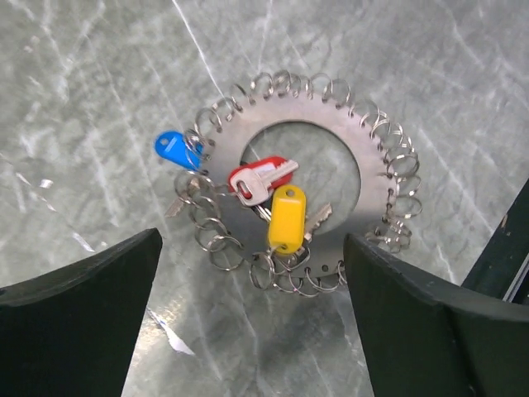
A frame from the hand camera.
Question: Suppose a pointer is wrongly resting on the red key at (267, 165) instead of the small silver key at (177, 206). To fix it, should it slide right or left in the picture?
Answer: Left.

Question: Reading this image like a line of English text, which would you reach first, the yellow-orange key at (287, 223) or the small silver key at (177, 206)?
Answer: The small silver key.

